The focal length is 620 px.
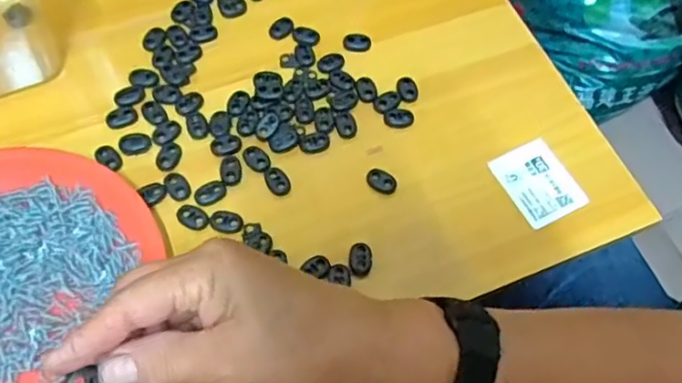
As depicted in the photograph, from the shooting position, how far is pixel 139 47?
0.472m

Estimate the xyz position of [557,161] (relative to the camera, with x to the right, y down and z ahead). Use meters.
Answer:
(0.157, -0.021, 0.447)

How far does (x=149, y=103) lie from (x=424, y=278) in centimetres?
23.4

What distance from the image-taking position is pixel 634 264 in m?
0.537

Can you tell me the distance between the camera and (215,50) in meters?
0.477

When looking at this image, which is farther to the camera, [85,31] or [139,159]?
[85,31]

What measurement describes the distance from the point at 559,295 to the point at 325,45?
278mm

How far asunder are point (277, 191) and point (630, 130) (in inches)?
34.98

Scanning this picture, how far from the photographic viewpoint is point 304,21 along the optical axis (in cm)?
49.4

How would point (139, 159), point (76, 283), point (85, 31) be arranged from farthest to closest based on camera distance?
point (85, 31), point (139, 159), point (76, 283)

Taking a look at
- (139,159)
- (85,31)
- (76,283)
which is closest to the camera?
(76,283)

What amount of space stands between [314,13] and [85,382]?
335mm

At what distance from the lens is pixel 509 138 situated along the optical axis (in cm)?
45.7

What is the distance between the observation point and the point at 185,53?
0.471 m

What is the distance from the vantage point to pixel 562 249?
16.28 inches

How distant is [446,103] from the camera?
46.7cm

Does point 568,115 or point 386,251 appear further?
point 568,115

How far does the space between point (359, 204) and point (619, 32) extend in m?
0.693

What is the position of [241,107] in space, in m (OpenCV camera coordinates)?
(-0.073, -0.062, 0.452)

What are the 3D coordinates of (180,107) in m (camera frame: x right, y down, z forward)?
(-0.117, -0.062, 0.451)

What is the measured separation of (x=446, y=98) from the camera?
0.469 m

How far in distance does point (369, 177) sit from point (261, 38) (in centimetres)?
14.8

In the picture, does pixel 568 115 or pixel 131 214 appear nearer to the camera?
pixel 131 214
